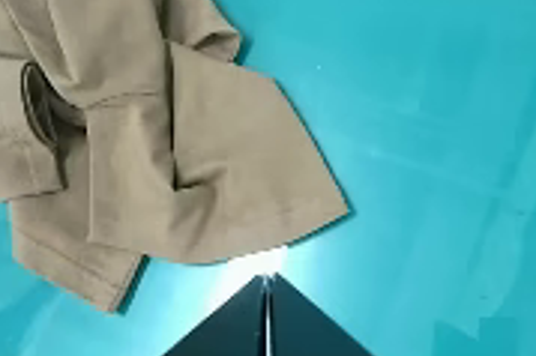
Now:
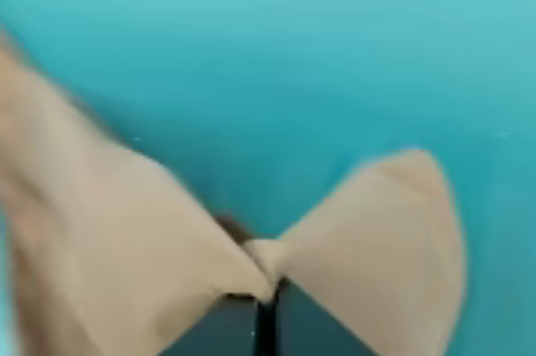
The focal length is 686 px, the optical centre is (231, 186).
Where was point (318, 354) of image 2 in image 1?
on the gripper
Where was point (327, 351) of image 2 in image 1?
on the gripper
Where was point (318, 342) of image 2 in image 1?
on the gripper
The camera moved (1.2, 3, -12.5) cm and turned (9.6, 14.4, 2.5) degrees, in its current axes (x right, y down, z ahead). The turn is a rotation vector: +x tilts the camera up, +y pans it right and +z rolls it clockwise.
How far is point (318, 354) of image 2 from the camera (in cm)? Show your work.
Same point in image 1: it moves with the camera, so can't triangulate
Estimated depth ≈ 12.1 cm
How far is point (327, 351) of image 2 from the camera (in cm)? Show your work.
Same point in image 1: it moves with the camera, so can't triangulate
Estimated depth ≈ 12.1 cm
